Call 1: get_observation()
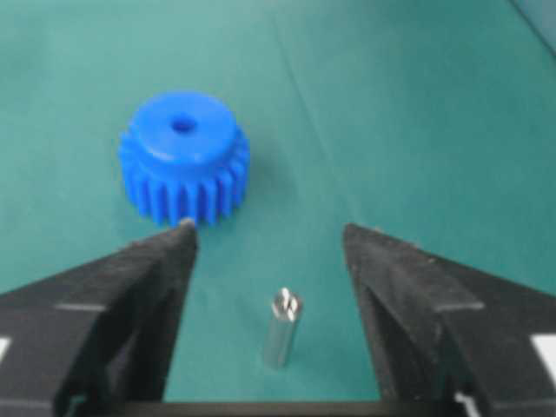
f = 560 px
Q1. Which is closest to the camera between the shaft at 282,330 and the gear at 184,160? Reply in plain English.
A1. Looks like the shaft.

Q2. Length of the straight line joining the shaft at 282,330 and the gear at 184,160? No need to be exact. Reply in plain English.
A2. roughly 93 mm

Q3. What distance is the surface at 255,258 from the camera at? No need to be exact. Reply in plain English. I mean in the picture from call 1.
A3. Its depth is about 278 mm.

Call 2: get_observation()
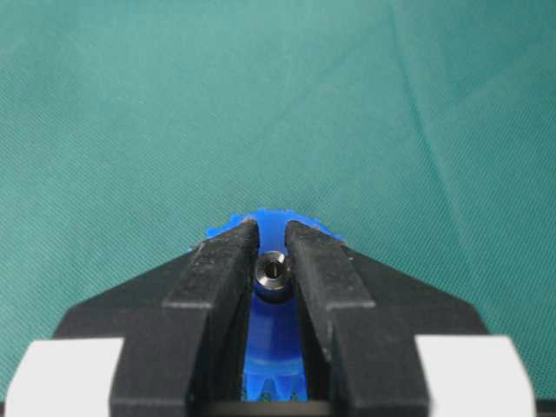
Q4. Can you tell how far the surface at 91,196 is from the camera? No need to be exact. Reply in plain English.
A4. It's about 226 mm away.

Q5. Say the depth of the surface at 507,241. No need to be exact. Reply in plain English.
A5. Somewhere near 231 mm.

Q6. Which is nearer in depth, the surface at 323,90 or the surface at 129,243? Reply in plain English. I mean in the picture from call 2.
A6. The surface at 129,243 sits closer.

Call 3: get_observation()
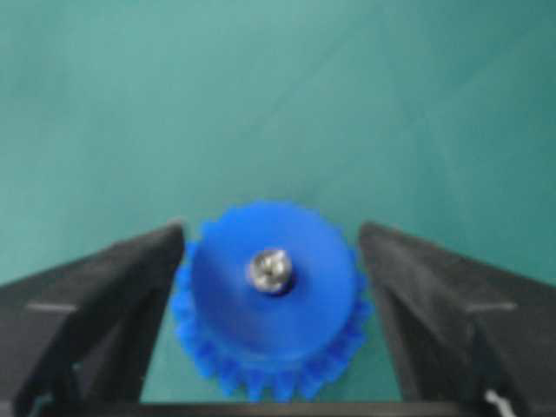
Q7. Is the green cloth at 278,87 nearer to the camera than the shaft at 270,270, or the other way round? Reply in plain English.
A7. The shaft is nearer.

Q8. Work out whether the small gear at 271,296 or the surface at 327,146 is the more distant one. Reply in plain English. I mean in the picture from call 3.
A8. The surface at 327,146 lies farther out.

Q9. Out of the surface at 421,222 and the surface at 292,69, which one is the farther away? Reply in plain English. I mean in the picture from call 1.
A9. The surface at 292,69 is farther.

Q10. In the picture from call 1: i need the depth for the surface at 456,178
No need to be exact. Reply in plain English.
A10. Looks like 327 mm.

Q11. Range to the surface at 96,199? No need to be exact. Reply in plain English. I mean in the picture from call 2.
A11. Around 226 mm.

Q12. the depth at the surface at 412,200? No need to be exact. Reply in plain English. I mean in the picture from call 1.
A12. It's 313 mm away.

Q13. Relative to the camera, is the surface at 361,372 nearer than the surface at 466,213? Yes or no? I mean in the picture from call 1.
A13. Yes.

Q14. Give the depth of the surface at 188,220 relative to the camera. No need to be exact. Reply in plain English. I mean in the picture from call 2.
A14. Depth: 225 mm.

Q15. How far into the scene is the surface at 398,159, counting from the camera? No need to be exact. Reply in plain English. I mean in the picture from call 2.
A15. 245 mm.

